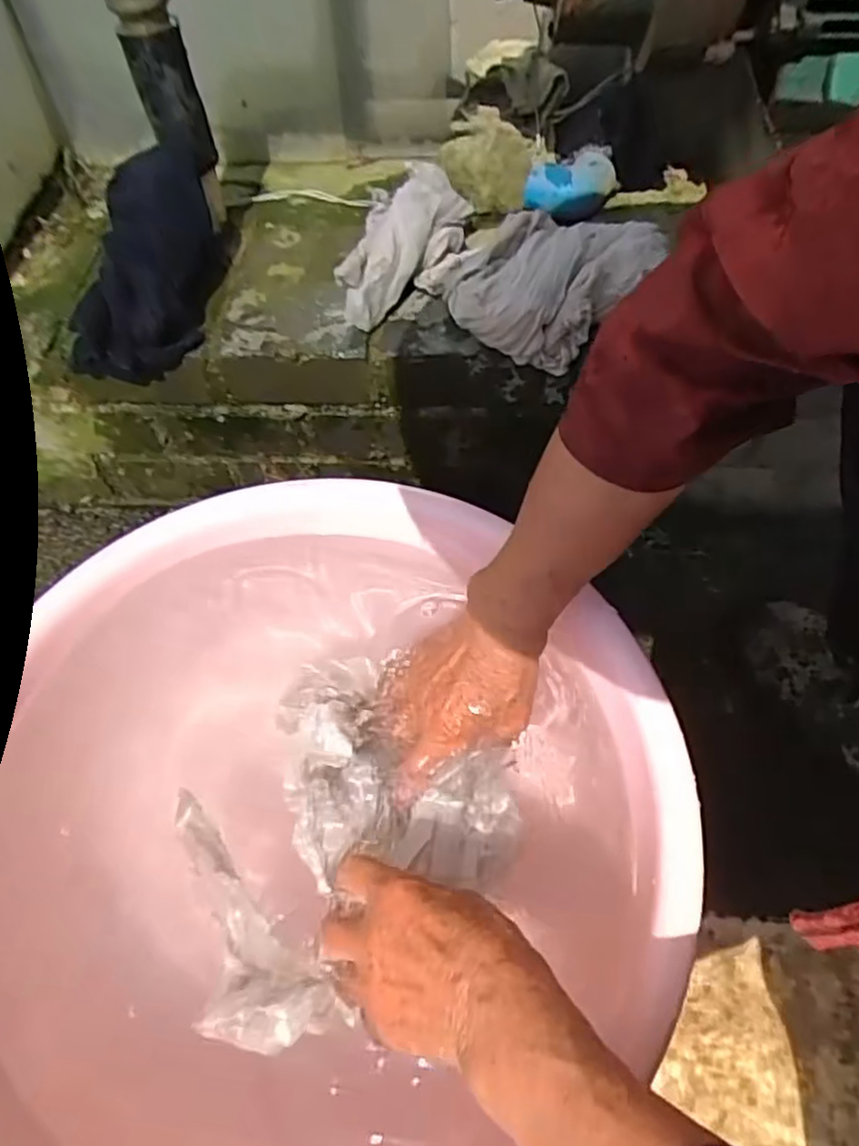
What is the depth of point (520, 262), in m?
0.461
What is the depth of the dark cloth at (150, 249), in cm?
52.5
